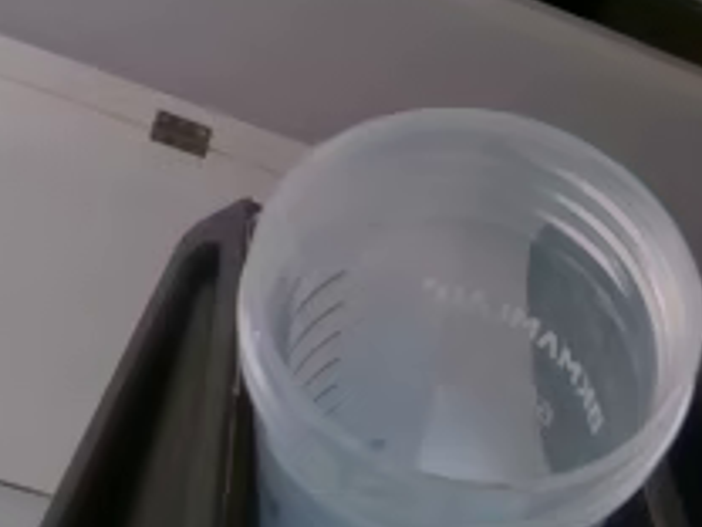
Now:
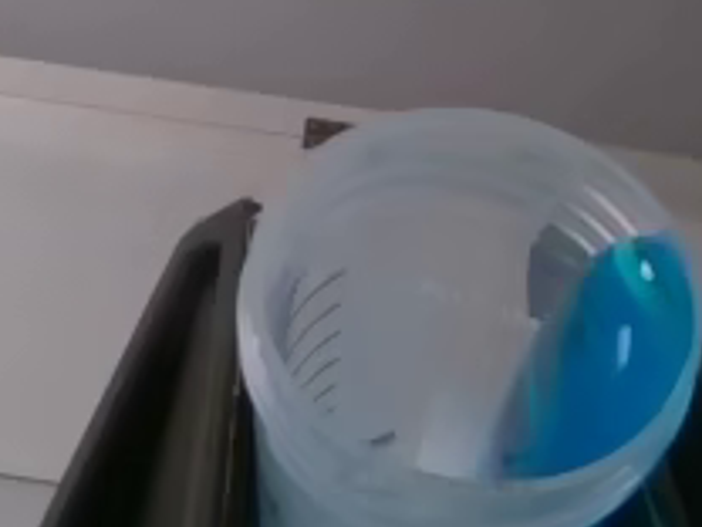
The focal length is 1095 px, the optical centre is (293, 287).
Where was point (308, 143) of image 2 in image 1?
[159, 135]
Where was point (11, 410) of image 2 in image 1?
out of view
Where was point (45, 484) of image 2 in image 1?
out of view
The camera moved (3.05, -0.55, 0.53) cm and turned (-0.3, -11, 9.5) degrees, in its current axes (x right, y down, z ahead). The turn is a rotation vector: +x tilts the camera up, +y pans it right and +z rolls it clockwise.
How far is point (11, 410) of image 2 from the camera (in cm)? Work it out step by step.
Same point in image 1: out of view, so can't triangulate
Depth by eye ~ 104.0 cm
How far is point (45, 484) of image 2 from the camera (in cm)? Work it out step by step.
Same point in image 1: out of view, so can't triangulate
Depth by eye ~ 110.5 cm
